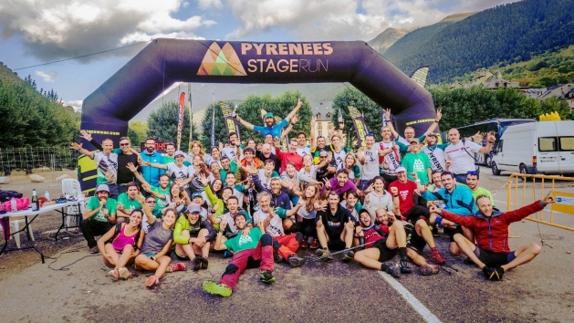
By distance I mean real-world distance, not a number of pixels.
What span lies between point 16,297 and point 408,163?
272 inches

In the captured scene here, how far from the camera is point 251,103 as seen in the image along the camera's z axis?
3672 cm

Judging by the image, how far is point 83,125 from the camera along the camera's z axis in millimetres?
7551

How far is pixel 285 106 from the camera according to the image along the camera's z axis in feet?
119

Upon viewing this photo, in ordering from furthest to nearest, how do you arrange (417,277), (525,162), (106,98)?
(525,162), (106,98), (417,277)

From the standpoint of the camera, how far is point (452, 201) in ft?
18.1

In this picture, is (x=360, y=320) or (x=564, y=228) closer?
(x=360, y=320)

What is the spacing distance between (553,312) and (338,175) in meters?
3.58

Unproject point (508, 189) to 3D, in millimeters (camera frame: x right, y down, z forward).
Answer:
(4839, 607, 6816)

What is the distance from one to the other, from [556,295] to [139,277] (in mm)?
5359

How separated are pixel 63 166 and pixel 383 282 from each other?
99.2ft

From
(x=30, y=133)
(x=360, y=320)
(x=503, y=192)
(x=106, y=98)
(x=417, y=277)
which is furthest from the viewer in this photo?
(x=30, y=133)

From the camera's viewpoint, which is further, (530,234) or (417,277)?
(530,234)

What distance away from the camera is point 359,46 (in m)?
8.65

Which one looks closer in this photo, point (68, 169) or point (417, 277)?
point (417, 277)

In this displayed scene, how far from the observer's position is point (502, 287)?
12.6 feet

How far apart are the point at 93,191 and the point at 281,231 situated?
5.00 meters

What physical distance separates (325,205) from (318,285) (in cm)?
163

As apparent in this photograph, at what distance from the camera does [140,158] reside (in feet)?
22.1

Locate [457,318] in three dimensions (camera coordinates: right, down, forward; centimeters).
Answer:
(172, 158, 314)

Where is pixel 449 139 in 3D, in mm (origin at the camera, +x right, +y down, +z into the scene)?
(3439, -473, 6613)

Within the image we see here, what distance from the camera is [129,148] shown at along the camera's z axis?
671 cm

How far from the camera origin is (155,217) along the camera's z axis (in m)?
5.40
